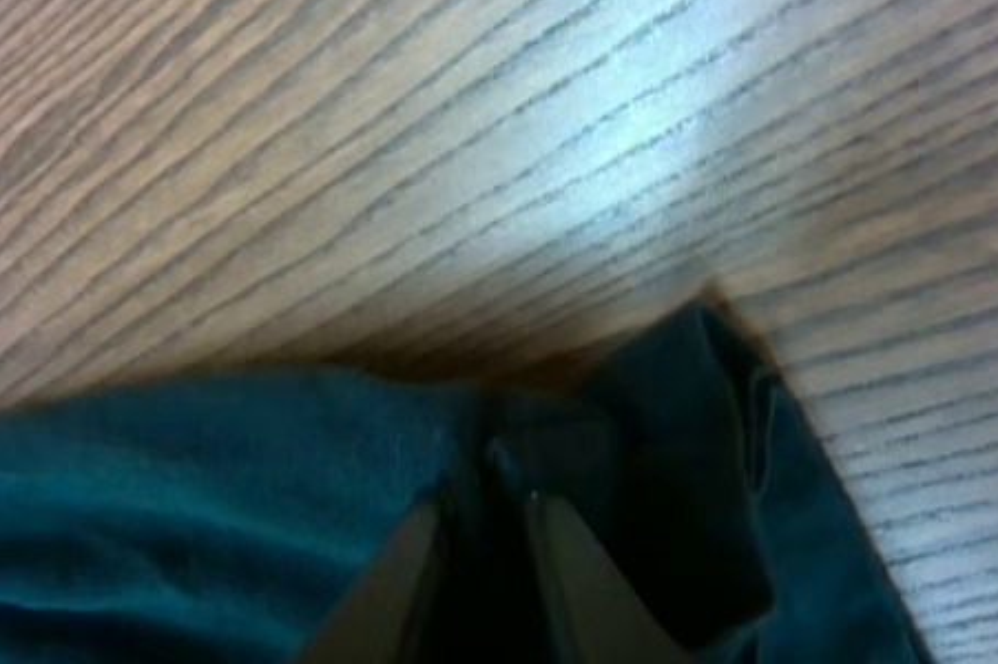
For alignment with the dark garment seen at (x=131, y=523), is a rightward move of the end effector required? No.
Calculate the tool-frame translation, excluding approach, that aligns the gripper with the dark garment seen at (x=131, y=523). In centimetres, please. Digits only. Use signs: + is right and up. [-11.2, -9.6]
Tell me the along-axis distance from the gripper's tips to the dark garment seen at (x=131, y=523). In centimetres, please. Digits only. 9.7
